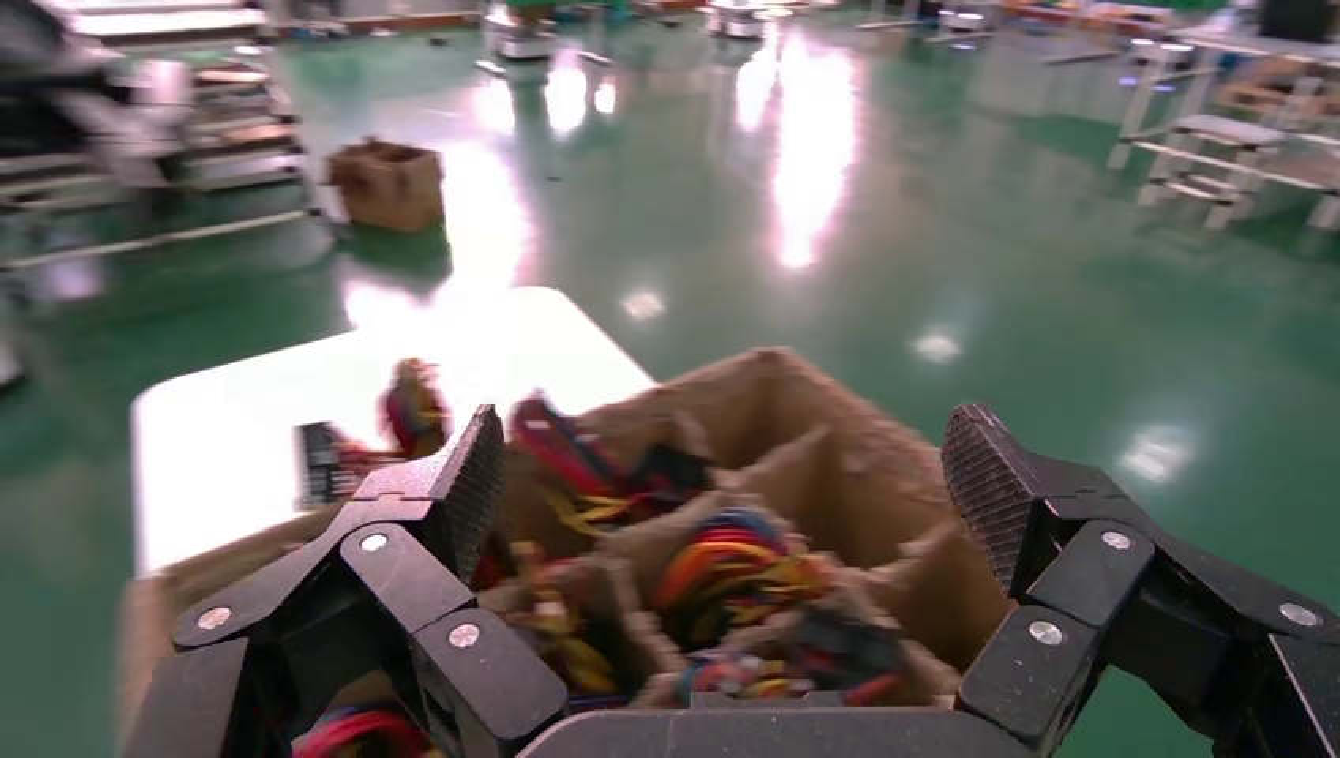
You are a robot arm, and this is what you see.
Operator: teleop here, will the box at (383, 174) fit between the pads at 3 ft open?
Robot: yes
